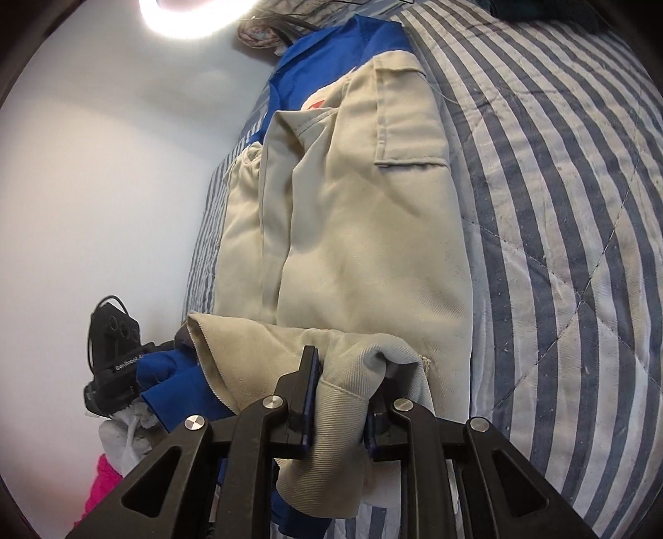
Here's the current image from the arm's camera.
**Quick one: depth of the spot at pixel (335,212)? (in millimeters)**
173 mm

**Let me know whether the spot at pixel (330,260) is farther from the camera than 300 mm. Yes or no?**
no

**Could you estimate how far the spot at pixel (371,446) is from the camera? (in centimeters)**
7 cm

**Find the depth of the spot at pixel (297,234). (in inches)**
8 in

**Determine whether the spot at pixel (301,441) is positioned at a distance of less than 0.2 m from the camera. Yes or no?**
yes

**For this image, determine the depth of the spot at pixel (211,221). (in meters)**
0.52 m

